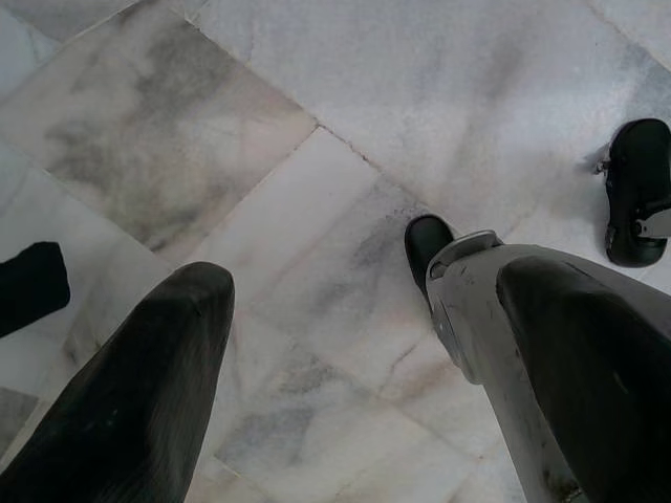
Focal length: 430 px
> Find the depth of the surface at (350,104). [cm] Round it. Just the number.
57
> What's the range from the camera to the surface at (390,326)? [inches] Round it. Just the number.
25
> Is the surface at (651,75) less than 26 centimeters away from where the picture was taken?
no
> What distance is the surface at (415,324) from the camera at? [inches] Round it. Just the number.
24
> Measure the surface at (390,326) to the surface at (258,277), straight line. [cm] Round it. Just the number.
21
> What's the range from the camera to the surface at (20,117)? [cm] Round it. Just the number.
61
